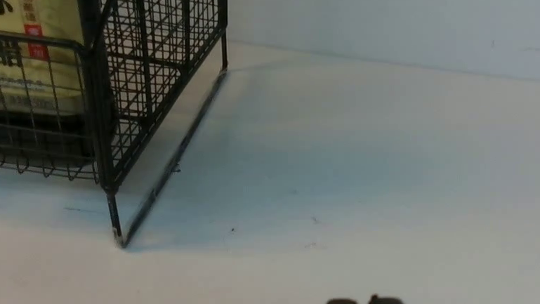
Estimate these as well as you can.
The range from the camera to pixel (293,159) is 0.45 m.
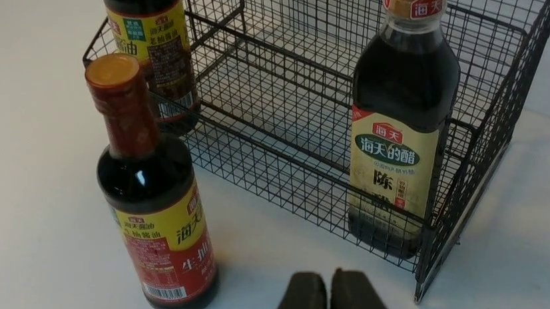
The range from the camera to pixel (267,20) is 0.83 m.
